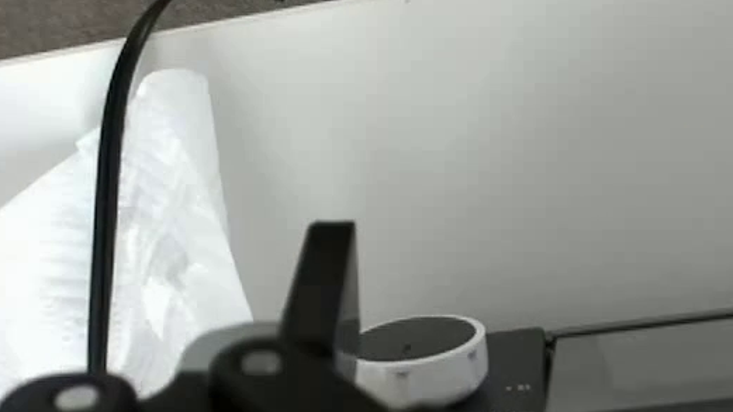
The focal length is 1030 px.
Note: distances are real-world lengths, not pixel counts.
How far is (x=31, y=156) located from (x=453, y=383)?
19.0 centimetres

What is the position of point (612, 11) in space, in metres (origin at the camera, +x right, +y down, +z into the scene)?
(0.087, -0.069, 0.357)

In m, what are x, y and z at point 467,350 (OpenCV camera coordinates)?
(0.029, 0.041, 0.297)

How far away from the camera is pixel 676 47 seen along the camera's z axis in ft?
1.167

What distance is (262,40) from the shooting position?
377 millimetres

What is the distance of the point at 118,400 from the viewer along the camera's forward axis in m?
0.112

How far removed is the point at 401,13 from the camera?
0.368 metres

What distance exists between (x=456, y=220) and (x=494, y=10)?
7.7 cm

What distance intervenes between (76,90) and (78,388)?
0.291m

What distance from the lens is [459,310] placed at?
1.257ft

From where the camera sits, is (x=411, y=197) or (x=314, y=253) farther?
(x=411, y=197)

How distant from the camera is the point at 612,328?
36.7 centimetres

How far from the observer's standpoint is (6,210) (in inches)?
14.87

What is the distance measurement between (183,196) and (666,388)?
0.539 feet

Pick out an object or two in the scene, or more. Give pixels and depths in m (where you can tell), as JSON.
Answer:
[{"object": "knob", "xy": [421, 360], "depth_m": 0.290}, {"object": "black cable", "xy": [117, 141]}]

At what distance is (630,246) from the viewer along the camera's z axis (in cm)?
36.9

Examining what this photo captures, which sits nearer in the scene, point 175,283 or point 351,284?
point 351,284
